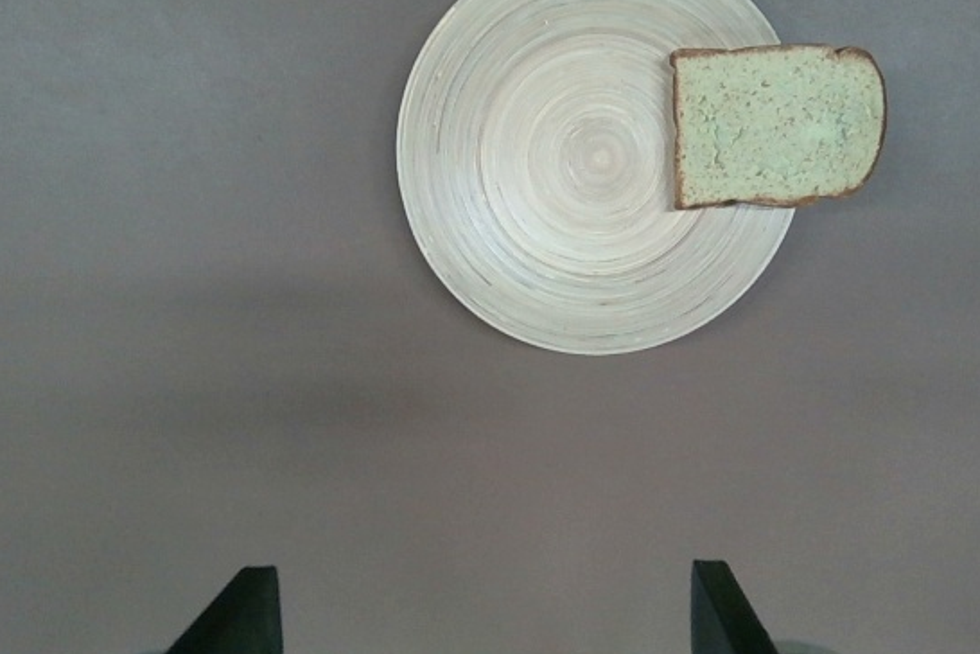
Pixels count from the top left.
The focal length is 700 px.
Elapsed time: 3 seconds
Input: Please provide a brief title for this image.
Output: Bread Slice on a Plate's Edge
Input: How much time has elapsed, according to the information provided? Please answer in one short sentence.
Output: The elapsed time is 3 seconds.
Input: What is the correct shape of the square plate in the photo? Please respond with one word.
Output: Round
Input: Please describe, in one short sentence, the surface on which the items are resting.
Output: The items are resting on a plain, greyish surface.
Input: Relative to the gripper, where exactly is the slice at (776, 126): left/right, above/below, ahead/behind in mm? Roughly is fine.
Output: 181 to the right / 165 up / 341 forward
